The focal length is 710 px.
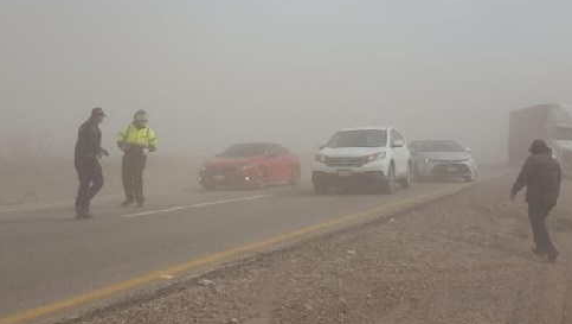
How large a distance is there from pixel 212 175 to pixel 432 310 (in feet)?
52.7

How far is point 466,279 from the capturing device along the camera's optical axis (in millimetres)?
7303

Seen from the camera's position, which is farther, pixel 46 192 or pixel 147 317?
pixel 46 192

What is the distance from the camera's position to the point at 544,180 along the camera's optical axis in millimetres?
9493

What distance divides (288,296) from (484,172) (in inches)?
1293

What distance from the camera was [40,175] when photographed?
1216 inches

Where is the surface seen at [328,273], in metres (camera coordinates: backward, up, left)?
(-7.16, -1.11, -0.42)

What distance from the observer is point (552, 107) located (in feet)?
104

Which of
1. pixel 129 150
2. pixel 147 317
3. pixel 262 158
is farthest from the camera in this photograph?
pixel 262 158

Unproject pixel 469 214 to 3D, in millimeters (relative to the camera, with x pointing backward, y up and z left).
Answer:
(-13481, -975, -3450)

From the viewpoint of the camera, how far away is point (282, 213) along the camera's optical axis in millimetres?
13487

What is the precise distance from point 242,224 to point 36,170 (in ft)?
75.3

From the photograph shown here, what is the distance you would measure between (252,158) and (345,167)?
4.88 metres

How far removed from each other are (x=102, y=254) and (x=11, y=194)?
19355 mm

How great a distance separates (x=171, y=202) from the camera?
625 inches

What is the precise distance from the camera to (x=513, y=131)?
40056 millimetres

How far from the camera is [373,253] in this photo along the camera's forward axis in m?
8.61

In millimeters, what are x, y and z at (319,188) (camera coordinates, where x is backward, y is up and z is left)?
(-18456, -668, -855)

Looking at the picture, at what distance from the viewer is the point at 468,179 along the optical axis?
83.7 ft

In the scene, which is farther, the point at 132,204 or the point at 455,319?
the point at 132,204

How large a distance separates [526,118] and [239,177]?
19.9 m

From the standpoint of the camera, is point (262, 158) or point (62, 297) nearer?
point (62, 297)

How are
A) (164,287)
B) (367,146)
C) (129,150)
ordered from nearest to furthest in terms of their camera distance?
(164,287) < (129,150) < (367,146)
